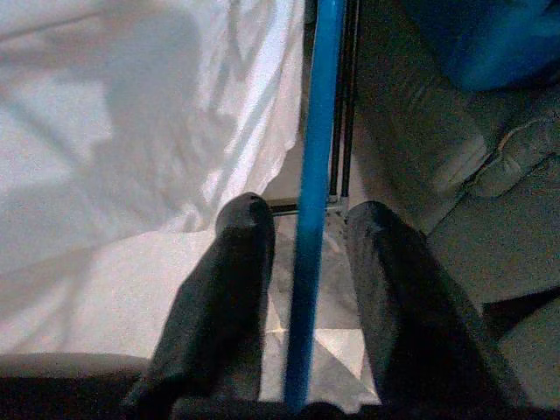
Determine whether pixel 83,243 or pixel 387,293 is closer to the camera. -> Pixel 387,293, it seems.
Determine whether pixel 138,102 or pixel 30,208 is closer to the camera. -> Pixel 30,208, it seems.
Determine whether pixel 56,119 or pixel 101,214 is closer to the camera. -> Pixel 56,119, it seems.
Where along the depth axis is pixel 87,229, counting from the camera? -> That's 19 cm.
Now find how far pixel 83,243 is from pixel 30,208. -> About 4 cm.
